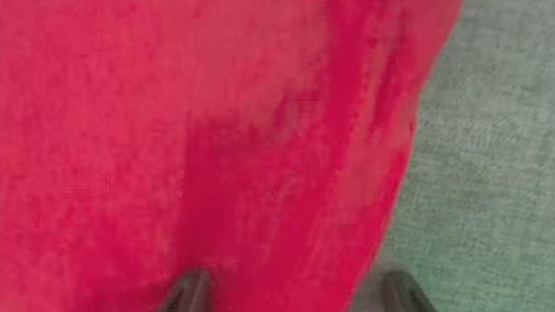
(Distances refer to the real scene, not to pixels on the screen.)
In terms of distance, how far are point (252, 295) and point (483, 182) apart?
0.197 ft

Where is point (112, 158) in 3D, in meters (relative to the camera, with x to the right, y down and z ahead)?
(-0.038, 0.001, 0.104)

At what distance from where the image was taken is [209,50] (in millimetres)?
100

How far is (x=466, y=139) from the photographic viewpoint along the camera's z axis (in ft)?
0.338

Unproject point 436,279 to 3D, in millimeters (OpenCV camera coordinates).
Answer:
(38, 29, 102)

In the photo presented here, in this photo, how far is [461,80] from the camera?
104mm

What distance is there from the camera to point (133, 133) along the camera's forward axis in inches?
4.05

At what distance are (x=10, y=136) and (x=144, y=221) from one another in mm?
39

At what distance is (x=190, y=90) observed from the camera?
3.96 inches

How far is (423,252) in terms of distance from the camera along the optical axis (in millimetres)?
103

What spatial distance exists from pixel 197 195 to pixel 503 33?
0.080m

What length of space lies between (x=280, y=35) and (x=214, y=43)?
0.015 metres

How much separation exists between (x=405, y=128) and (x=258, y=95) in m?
0.032

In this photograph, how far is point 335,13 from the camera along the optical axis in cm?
9.6

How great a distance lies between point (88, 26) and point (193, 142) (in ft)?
0.118

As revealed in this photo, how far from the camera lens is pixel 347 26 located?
0.309 feet

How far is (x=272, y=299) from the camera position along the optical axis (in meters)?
0.095

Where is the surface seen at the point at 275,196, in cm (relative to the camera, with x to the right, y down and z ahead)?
(-0.1, 0.9, 9.8)
